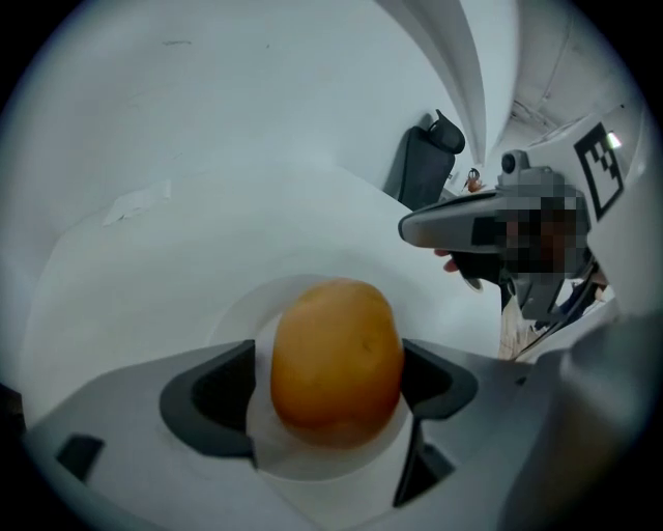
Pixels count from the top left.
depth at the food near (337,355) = 0.063 m
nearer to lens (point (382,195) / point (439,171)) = Point (382,195)
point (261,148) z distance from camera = 0.312 m
